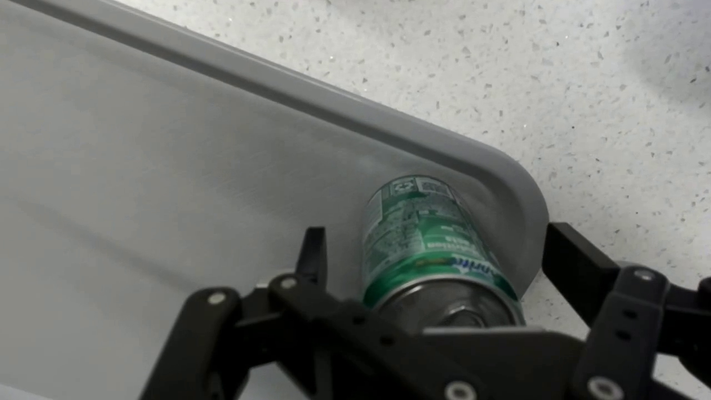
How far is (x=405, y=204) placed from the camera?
176mm

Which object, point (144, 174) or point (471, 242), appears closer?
point (471, 242)

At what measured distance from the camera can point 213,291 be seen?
11.0cm

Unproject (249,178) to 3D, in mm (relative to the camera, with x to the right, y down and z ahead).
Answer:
(-61, -9, 224)

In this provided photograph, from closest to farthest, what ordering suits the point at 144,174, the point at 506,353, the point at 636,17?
the point at 506,353 → the point at 636,17 → the point at 144,174

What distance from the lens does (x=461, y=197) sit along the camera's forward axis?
0.221 m

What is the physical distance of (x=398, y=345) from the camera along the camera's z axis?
3.17 inches

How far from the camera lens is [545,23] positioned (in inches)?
7.52

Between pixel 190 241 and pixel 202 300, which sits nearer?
pixel 202 300

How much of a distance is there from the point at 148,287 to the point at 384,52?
20.1 cm

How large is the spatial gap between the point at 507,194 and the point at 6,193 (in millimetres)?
282

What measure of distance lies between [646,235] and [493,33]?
0.476 feet

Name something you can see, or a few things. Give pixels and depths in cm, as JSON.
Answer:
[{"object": "green can", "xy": [422, 233], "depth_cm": 14.8}]

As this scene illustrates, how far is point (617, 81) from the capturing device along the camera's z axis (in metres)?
0.200

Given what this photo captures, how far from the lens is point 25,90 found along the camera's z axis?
212 millimetres

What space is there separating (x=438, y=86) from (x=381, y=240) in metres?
0.092

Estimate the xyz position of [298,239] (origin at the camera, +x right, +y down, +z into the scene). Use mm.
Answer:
(-35, 26, 237)

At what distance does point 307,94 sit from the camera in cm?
19.2
